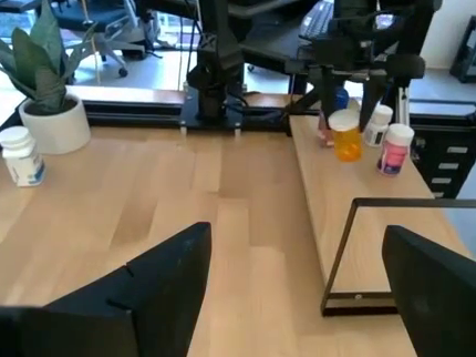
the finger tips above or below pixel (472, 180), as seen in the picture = Below.
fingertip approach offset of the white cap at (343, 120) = 43.1cm.
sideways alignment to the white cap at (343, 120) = Right by 10.2cm.
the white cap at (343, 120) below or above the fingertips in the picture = Above.
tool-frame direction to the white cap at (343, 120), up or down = Down.
